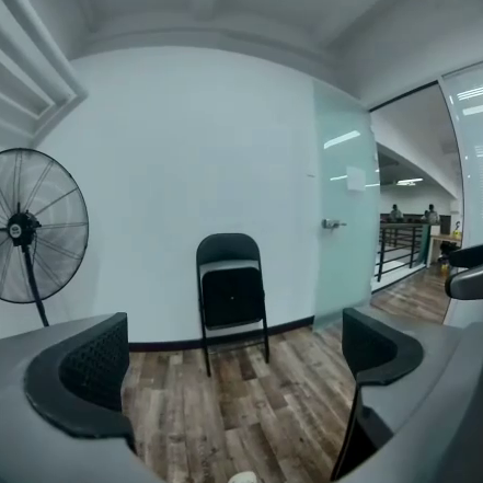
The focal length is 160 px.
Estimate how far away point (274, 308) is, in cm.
134.3
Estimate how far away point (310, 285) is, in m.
1.424
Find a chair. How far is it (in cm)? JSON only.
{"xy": [231, 292], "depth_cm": 108.4}
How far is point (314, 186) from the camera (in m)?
1.325
